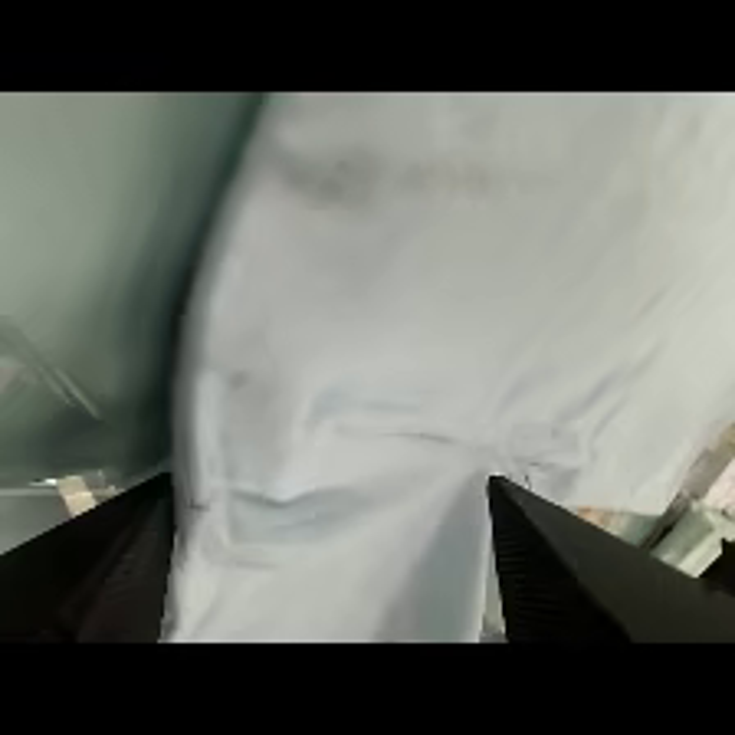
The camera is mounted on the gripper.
Q1. How far back from the lens is the surface at <378, 136> (metres)?
A1. 0.177

Q2. How far back from the lens is the surface at <730, 205> (metres)?
A2. 0.358

Q3. Is the surface at <168, 149> more remote from the camera than the surface at <690, 162>?
A3. no

Q4. What's the distance from my viewpoint to the surface at <149, 201> (metres)?
A4. 0.143

Q5. Can you measure the surface at <690, 162> to the surface at <149, 201> (metres)?
A5. 0.237

Q6. Compute the depth of the surface at <182, 116> in camera coordinates. Measure in metres.
A6. 0.137

